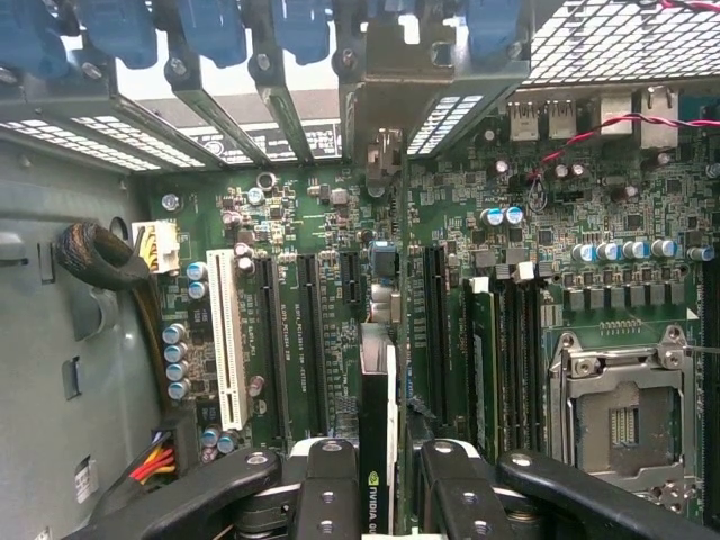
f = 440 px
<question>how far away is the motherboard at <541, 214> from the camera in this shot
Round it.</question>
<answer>about 0.22 m</answer>
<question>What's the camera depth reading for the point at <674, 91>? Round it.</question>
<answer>about 0.19 m</answer>
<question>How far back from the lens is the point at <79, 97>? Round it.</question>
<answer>about 0.11 m</answer>
